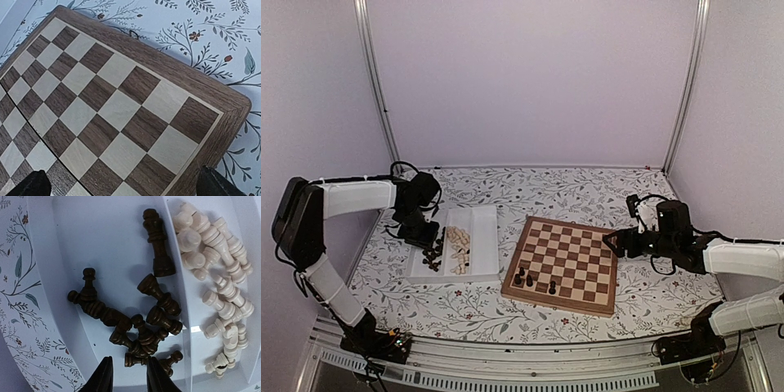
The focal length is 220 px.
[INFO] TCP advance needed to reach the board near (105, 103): 109 mm
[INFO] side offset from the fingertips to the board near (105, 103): 14 mm left
